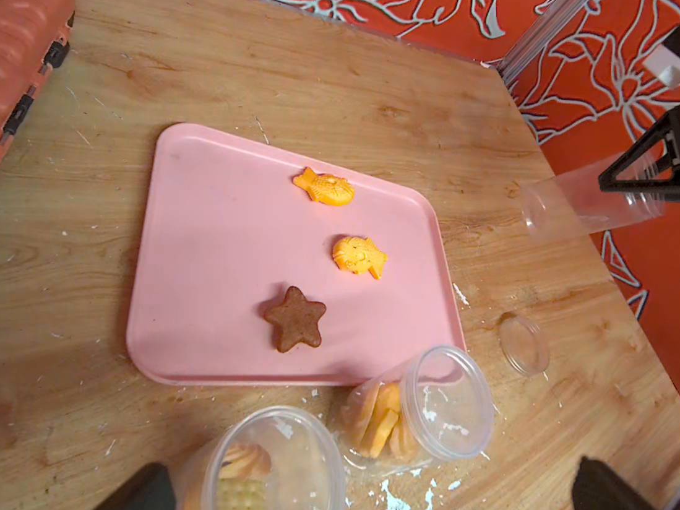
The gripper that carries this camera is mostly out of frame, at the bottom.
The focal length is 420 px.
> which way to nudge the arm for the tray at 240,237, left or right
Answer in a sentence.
The tray at 240,237 lies to the gripper's left.
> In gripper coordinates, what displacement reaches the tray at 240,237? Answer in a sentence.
Move 11.3 centimetres left, 7.0 centimetres down and 26.9 centimetres forward.
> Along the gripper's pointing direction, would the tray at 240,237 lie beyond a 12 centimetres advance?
Yes.
